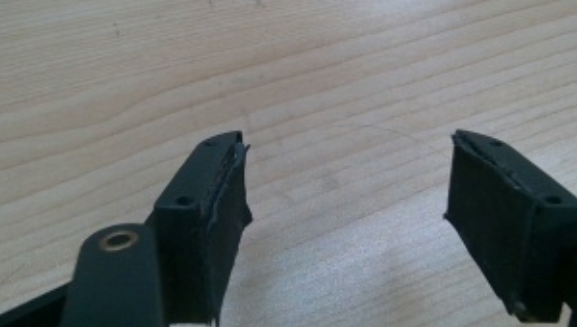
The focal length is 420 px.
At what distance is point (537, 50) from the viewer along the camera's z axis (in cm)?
17.2

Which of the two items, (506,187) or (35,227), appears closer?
(506,187)

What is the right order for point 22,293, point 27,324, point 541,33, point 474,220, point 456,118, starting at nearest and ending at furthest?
point 27,324, point 474,220, point 22,293, point 456,118, point 541,33

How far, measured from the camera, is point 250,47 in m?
0.175

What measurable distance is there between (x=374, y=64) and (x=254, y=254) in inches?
3.57

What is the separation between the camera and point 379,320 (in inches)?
4.83

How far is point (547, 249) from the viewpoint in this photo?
7.1cm

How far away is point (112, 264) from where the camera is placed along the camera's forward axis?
6.4 cm

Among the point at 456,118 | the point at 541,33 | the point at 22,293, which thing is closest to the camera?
the point at 22,293

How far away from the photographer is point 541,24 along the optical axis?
18.0cm

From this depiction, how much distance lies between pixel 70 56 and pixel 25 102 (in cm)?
2.6

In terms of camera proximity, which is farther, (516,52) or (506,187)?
(516,52)

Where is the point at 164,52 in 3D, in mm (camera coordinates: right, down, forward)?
(-52, -46, 174)

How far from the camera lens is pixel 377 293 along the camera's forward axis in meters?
0.126

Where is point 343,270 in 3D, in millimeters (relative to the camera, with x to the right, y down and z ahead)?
(17, 33, 130)

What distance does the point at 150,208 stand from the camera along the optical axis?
0.141 metres

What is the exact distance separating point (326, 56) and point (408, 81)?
0.036 meters

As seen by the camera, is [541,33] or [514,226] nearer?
[514,226]

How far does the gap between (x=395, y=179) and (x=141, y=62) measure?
0.112 m

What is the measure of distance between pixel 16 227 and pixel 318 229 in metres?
0.097

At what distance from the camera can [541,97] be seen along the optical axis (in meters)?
0.160

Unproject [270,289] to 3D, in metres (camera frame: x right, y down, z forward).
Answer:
(-0.005, 0.038, 0.128)
